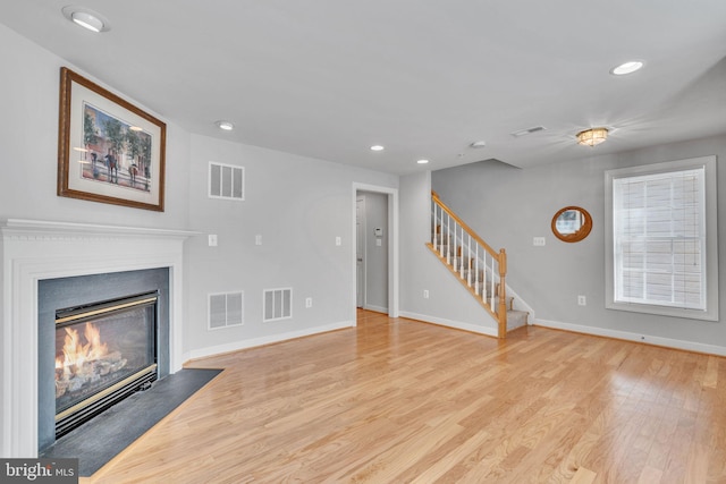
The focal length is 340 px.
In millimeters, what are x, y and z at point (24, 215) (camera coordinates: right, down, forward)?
(-1897, -146, 1915)

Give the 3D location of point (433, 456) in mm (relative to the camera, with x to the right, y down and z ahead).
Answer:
(410, 1239, 1977)

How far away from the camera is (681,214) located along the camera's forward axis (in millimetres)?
3965

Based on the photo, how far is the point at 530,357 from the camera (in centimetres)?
371

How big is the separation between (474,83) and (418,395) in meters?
2.42

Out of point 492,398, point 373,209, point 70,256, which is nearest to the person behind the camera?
point 70,256

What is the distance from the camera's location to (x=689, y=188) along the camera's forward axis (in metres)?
3.93

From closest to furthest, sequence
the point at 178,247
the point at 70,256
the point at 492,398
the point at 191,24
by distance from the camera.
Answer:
the point at 191,24 → the point at 70,256 → the point at 492,398 → the point at 178,247

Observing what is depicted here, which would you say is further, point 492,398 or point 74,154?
point 492,398

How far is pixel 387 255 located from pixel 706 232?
405 centimetres

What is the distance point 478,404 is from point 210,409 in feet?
6.60

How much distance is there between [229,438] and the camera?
215 cm

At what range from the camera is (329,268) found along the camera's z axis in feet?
15.6

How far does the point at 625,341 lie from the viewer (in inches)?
170

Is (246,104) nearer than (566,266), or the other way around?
(246,104)

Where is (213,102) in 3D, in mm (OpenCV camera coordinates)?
(-1216, -1137, 2787)

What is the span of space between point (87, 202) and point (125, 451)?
1619mm

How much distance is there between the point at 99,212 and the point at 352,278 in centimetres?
318

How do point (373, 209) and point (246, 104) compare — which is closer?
point (246, 104)

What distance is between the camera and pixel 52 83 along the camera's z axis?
208 centimetres

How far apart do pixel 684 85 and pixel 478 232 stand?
3.57 meters

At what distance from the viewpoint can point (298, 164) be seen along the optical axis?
4426mm

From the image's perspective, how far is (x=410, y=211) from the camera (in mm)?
5648
